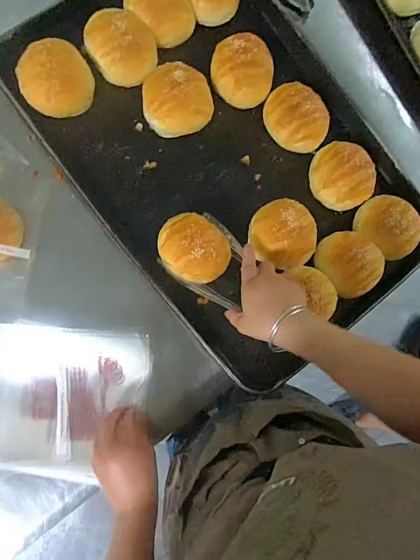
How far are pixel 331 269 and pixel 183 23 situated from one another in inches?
15.60

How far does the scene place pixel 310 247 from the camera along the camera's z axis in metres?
0.499

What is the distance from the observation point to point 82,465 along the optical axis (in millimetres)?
456

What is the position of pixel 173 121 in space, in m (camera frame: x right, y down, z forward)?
(-0.048, -0.213, 0.499)

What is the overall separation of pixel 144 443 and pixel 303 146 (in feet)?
1.506

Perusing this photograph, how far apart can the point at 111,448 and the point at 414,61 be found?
0.731 metres

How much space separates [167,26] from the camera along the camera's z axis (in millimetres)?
511

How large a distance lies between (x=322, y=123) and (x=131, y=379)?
44.5 cm

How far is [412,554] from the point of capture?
15.6 cm

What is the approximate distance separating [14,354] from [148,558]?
0.955ft

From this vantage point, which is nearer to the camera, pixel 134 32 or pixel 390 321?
pixel 134 32

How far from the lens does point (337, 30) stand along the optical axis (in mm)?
584

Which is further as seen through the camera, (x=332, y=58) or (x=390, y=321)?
(x=390, y=321)

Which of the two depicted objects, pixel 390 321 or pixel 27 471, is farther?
pixel 390 321

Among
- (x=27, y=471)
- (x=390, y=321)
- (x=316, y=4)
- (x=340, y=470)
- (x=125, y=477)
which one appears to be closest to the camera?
(x=340, y=470)

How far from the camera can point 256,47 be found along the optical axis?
50.7cm

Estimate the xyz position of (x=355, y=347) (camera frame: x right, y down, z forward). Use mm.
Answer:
(149, 70, 357)

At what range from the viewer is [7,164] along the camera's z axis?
51.5cm

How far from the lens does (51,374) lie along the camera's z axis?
466 mm

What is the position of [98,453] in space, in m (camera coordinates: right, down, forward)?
(-0.132, 0.206, 0.409)

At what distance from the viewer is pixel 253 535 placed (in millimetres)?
204

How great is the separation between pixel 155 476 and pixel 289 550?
0.885 ft

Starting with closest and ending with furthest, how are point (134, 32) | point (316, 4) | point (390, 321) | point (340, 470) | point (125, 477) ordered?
point (340, 470)
point (125, 477)
point (134, 32)
point (316, 4)
point (390, 321)
